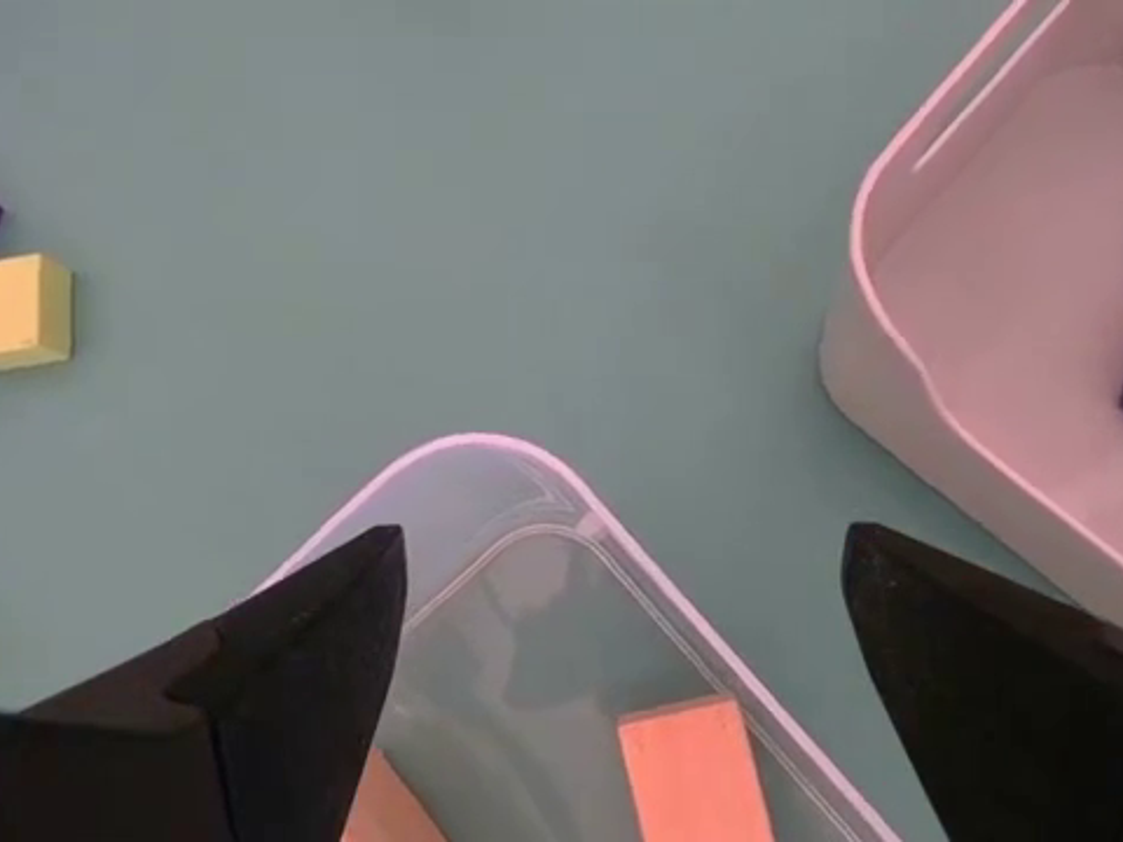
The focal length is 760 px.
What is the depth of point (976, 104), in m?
0.16
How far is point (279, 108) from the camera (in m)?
0.25
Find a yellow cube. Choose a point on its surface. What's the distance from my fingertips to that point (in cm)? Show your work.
Where the fingertips would meet: at (620, 555), depth: about 10.9 cm
Yellow cube: at (12, 328), depth: about 23.4 cm
Forward = object depth - fingertip depth = 23.4 - 10.9 = 12.5 cm
Right of the fingertips: about -17.7 cm
Down from the fingertips: about -4.9 cm
Straight-line distance = sqrt(forward^2 + right^2 + down^2) = sqrt(12.5^2 + (-17.7)^2 + (-4.9)^2) = 22.2 cm
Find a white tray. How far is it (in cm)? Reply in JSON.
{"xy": [1030, 188], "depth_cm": 20.4}
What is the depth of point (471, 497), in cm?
17.8
